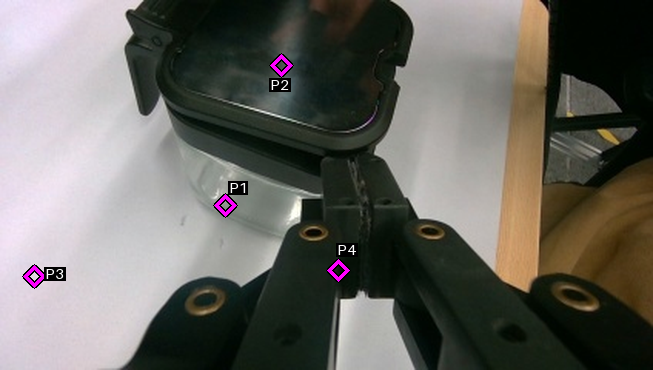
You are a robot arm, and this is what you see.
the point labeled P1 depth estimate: 6.9 inches.
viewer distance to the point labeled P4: 2.5 inches.
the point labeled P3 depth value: 5.6 inches.
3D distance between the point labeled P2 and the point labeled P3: 5.5 inches.
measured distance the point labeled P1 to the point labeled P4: 4.9 inches.
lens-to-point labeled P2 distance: 4.3 inches.
